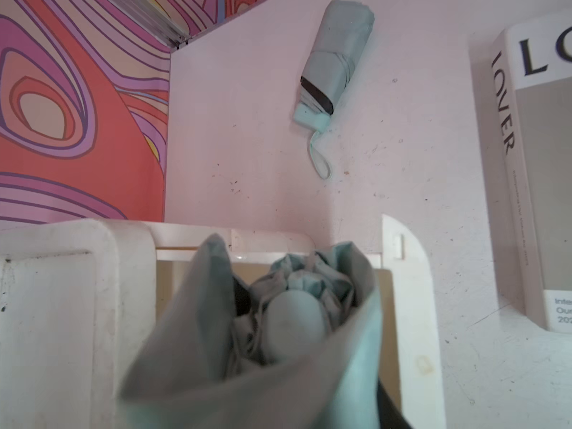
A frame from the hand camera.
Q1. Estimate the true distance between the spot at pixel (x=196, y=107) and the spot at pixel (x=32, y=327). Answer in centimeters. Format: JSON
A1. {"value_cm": 41.2}

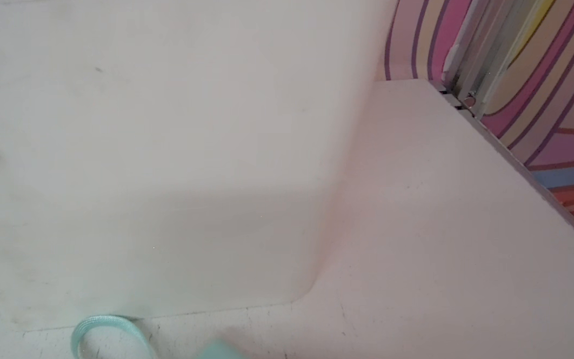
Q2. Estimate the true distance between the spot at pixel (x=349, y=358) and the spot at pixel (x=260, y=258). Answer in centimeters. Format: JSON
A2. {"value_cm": 6.8}

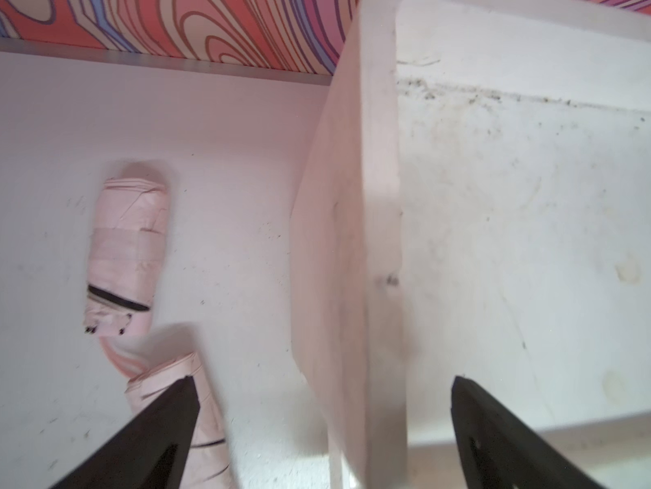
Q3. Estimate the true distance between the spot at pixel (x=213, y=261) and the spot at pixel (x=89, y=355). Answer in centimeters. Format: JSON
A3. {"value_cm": 15.2}

